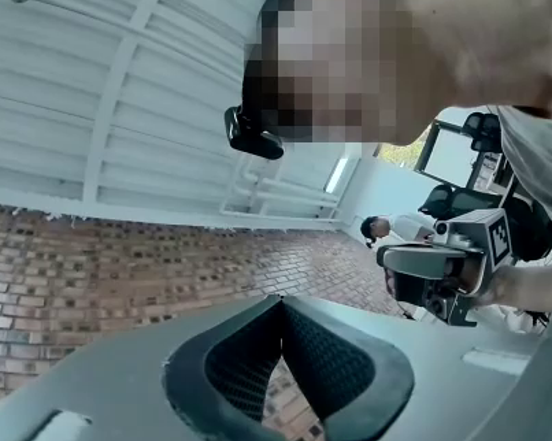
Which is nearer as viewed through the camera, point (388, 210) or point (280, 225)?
point (280, 225)

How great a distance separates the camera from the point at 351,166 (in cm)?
312.8

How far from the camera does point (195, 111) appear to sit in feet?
5.152

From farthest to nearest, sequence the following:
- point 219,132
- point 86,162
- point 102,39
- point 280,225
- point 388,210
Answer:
1. point 388,210
2. point 280,225
3. point 219,132
4. point 86,162
5. point 102,39

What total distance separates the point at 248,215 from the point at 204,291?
103.7 cm

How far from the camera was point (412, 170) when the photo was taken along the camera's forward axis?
2.695 metres

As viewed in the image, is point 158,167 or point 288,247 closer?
point 158,167

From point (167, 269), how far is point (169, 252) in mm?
158

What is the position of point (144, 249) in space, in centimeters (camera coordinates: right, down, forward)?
(-81.6, 20.5, 117.8)

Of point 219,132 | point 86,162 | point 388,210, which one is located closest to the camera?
point 86,162

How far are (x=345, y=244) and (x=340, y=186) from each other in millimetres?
949

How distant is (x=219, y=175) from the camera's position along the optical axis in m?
2.051

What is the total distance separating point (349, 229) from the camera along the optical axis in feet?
10.562

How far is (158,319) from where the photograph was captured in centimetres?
84.4

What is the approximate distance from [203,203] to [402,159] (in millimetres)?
2895

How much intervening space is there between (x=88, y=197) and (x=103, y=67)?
999 millimetres

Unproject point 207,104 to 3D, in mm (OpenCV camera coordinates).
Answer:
(-613, -1015, 1599)

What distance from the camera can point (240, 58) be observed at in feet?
4.962

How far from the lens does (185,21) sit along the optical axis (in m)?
1.091

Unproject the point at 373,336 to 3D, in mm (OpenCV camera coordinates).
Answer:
(36, 44, 70)

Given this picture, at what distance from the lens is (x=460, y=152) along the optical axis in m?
2.312

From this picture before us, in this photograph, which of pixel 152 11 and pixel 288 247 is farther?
pixel 288 247

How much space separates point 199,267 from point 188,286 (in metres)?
0.191
